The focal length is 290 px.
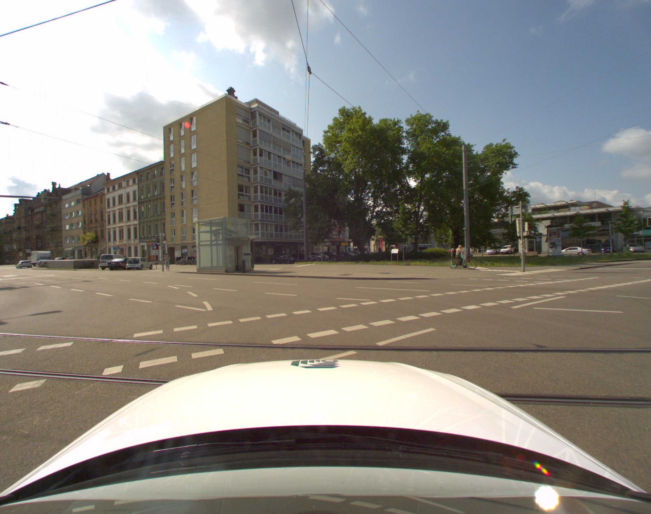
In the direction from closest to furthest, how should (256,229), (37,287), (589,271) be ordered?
(37,287)
(589,271)
(256,229)

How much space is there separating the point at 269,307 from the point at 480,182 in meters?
40.4

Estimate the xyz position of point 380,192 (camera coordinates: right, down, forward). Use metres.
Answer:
(7.14, -8.44, 38.23)

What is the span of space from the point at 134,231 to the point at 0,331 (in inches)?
2183

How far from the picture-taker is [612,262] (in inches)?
953

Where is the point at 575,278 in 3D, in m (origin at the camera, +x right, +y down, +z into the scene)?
(11.38, 0.96, 13.88)

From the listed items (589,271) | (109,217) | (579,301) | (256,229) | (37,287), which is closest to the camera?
(579,301)

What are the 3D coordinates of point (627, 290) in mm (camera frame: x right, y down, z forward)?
(9316, 1020, 9488)

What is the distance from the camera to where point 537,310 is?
22.2 feet

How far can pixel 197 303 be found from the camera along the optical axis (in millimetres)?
8821

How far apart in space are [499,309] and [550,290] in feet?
13.7

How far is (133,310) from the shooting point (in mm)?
8004

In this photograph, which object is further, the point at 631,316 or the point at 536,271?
the point at 536,271

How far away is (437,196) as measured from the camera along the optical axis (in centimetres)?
3367

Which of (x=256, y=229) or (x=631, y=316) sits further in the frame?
(x=256, y=229)

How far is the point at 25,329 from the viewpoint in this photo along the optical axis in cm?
621

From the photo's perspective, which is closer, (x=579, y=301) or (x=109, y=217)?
(x=579, y=301)

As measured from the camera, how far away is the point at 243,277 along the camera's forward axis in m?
18.2

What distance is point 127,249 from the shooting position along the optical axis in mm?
54035

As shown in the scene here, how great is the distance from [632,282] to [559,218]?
65.4 m

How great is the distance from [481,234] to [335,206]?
22871 mm

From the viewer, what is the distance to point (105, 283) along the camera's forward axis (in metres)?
16.3

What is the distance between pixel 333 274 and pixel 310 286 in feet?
19.9
